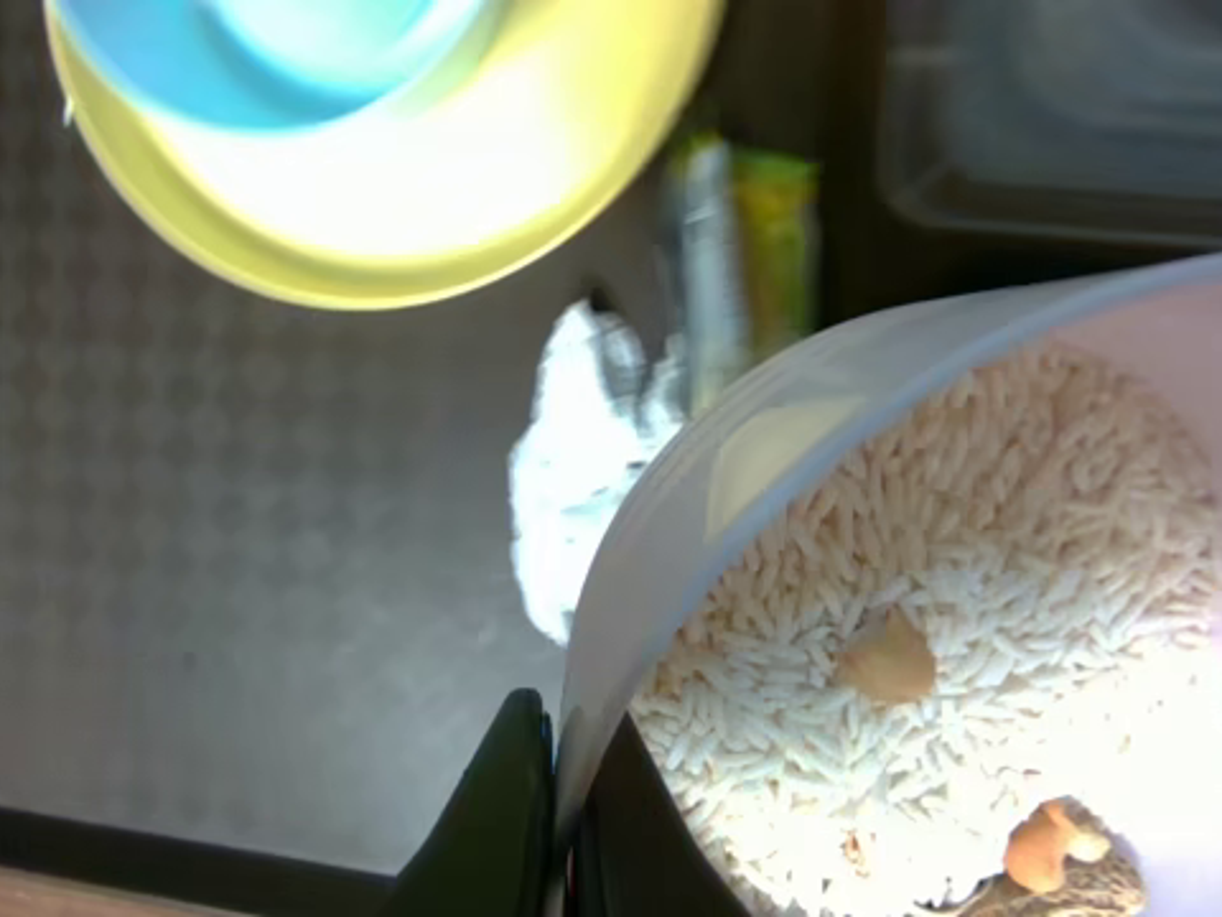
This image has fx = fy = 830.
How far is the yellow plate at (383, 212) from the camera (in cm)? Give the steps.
True span ≈ 15.6 cm
Opposite edges: (97, 158), (651, 151)
Span in the image = √((651 - 97)² + (158 - 151)²) = 554 px
Depth = focal length × true span / span in the image = 830 × 15.6 / 554 = 23.4 cm
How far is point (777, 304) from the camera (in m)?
0.211
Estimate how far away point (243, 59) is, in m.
0.219
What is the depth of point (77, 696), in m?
0.265
